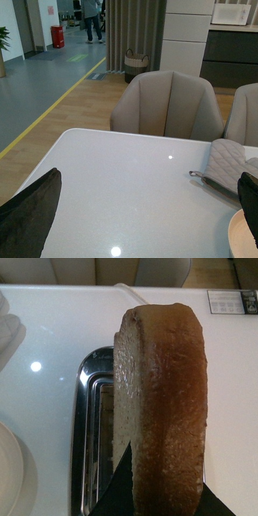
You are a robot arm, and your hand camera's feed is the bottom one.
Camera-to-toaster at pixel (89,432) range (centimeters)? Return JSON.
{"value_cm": 27.0}

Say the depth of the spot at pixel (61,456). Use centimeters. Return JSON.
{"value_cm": 43.2}

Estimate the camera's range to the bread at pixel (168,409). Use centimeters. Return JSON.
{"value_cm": 5.9}

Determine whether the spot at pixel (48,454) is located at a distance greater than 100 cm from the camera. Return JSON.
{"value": false}

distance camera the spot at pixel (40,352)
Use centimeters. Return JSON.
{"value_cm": 50.0}

